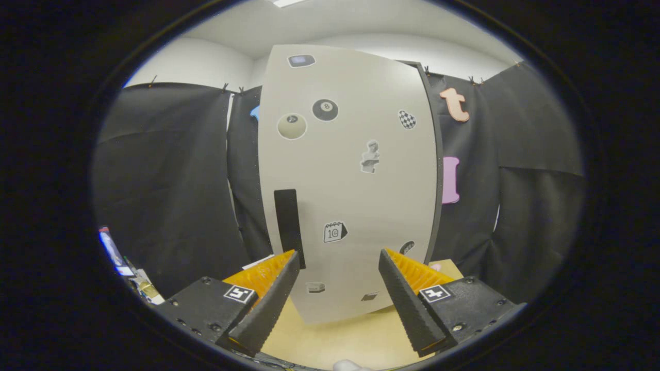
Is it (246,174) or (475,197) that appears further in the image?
(246,174)

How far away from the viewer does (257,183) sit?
0.982 m

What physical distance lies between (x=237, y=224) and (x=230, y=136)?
2.333 feet

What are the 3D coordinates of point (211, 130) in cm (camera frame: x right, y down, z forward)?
(-80.8, -46.3, 81.4)

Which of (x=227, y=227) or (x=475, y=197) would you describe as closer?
(x=475, y=197)

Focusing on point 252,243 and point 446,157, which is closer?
point 446,157

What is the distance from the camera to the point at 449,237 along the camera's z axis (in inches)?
33.09

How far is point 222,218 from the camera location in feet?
2.981

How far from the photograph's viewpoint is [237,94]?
0.945m

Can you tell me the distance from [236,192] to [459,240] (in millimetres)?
1513

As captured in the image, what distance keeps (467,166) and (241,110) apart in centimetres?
155.9

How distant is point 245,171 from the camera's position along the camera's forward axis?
3.227 ft

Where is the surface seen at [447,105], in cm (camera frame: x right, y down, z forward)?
(66.1, -58.5, 70.3)

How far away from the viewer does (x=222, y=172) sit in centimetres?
91.9

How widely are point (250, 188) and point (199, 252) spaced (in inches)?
23.94

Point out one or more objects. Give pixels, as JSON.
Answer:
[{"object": "light wooden table", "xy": [335, 340]}, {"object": "black vertical handle", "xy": [287, 227]}, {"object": "tall pale grey shoe cabinet", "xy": [350, 181]}]

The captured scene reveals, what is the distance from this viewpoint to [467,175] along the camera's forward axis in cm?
75.3

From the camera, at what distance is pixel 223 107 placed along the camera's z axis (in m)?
0.849
